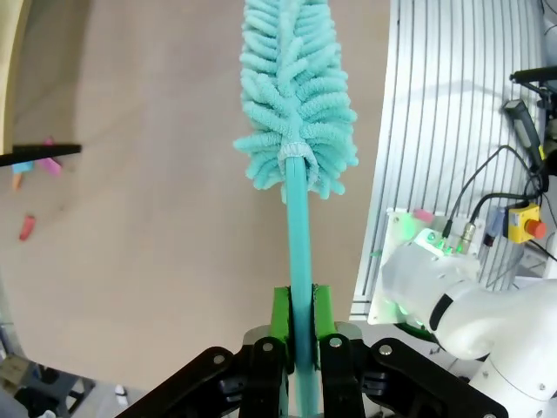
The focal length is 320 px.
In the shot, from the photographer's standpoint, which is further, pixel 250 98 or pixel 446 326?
pixel 446 326

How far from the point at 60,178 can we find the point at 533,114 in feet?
3.03

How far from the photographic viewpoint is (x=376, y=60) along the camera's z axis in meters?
0.36

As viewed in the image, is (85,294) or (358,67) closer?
(358,67)

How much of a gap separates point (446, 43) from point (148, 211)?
603mm

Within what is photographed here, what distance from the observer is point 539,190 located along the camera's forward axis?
571 mm

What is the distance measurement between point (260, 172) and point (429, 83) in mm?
509

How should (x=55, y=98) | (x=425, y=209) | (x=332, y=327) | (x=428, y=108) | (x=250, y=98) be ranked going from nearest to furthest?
(x=332, y=327)
(x=250, y=98)
(x=55, y=98)
(x=428, y=108)
(x=425, y=209)

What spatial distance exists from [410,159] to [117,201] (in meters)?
0.49

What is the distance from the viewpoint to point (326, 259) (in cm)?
42.1

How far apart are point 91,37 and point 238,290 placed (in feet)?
1.32

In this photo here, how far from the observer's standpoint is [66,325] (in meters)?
0.42

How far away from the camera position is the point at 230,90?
0.36 meters

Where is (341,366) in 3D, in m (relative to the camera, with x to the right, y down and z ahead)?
(0.019, 0.047, 0.090)

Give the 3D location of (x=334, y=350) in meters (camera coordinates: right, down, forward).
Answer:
(0.018, 0.045, 0.098)

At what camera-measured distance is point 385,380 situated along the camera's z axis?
0.09 m

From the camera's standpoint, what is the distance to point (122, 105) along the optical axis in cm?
34.9

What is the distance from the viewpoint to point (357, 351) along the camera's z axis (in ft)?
0.33

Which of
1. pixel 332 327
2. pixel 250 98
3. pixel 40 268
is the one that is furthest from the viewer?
pixel 40 268

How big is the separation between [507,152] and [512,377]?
0.50m

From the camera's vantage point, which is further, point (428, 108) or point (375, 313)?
point (375, 313)

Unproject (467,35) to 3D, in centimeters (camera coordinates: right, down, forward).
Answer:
(37.9, -36.5, 49.0)

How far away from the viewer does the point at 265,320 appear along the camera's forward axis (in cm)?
43.7
